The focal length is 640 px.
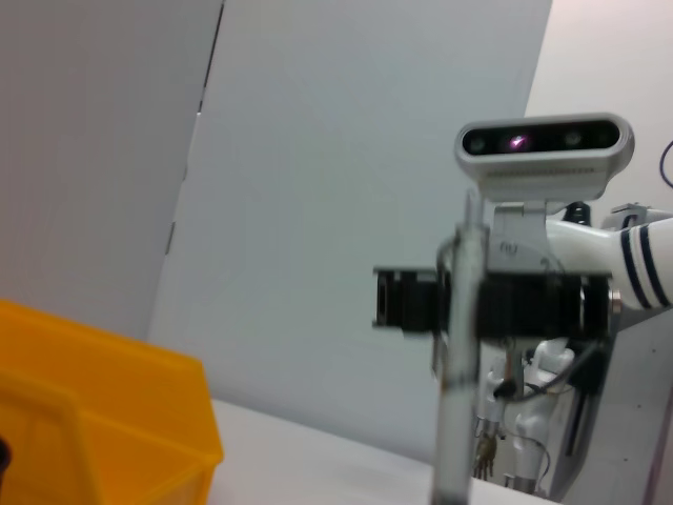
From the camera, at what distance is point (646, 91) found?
2.244 m

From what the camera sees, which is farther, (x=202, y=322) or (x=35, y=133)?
(x=202, y=322)

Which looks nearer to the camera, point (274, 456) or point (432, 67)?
point (274, 456)

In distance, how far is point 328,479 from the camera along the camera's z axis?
0.631 meters

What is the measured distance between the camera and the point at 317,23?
31.43 inches

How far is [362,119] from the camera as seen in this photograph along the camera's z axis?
786 millimetres

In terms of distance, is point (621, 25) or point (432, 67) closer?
point (432, 67)

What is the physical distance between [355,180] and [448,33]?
20.4cm

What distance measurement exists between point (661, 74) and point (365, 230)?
191.7cm

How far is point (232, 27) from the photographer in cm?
82.1

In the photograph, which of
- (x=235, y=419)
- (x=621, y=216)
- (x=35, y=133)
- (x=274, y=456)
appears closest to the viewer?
(x=35, y=133)

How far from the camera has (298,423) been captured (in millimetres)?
803

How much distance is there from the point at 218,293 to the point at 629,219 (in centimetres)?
175.4

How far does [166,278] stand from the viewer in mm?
839

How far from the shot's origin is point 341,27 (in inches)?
31.20

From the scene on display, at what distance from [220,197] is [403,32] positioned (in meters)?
0.304

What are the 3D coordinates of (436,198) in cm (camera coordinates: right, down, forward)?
(12.9, -6.9, 76.7)

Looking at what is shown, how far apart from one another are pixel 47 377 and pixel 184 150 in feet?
1.325

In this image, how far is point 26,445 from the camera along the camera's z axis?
34.0cm

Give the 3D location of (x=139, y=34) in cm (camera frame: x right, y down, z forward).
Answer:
(-19.4, -22.7, 66.2)

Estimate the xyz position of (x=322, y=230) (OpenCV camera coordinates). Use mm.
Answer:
(-9, -31, 797)

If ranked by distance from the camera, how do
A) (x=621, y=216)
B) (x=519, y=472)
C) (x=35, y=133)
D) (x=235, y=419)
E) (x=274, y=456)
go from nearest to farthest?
(x=35, y=133) < (x=274, y=456) < (x=235, y=419) < (x=519, y=472) < (x=621, y=216)

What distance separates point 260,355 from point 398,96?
0.365 m
